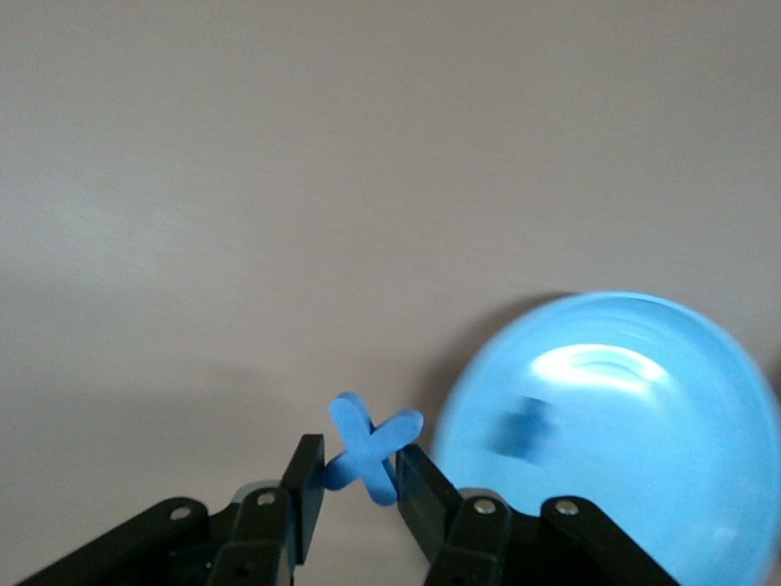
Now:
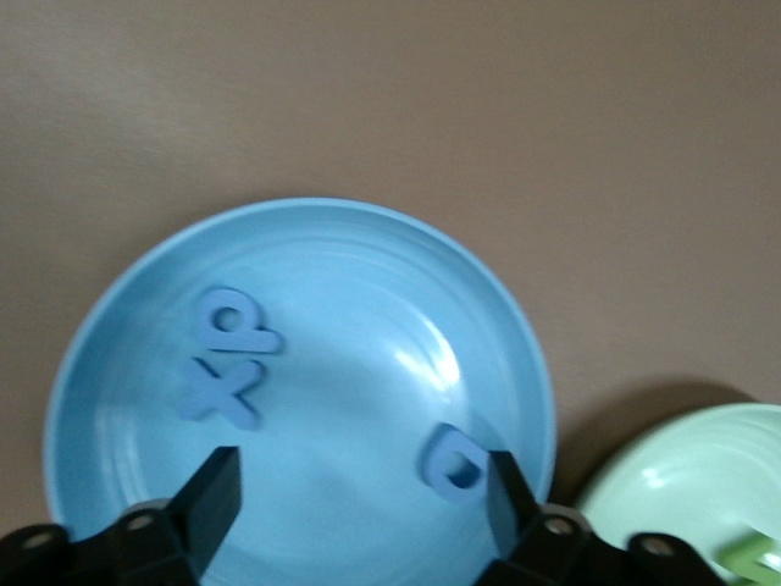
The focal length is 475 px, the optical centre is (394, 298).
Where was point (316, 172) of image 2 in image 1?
[517, 283]
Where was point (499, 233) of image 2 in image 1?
[656, 268]
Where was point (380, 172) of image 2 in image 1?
[558, 263]
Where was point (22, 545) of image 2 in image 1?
on the gripper
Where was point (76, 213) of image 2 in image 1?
[376, 383]
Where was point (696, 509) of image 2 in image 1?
out of view
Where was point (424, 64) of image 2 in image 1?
[555, 173]
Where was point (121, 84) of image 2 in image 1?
[369, 283]
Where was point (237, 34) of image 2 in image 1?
[427, 213]
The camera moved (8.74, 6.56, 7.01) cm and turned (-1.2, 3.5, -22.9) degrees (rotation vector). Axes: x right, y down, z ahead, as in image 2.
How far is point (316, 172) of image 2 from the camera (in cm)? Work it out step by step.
Match in image 1: (517, 283)
Lens distortion: small
With the camera's turn undone = (517, 283) rotated by (1.2, -3.5, 22.9) degrees = (485, 316)
Parallax in x = 485 - 316 = 169 px
Pixels from centre = 485 - 394 = 91 px
Depth = (focal length * move right - pixels from centre * move ahead) / parallax = (475 * 8.74 - 91 * 7.01) / 169 = (4151.5 - 637.91) / 169 = 3513.59 / 169 = 20.8 cm
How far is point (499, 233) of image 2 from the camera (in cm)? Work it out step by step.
Match in image 1: (656, 268)
Lens distortion: small
With the camera's turn undone = (656, 268) rotated by (1.2, -3.5, 22.9) degrees = (613, 355)
Parallax in y = 355 - 233 = 122 px
Pixels from centre = 355 - 298 = 57 px
Depth = (focal length * move down - pixels from centre * move ahead) / parallax = (475 * 6.56 - 57 * 7.01) / 122 = (3116 - 399.57) / 122 = 2716.43 / 122 = 22.3 cm
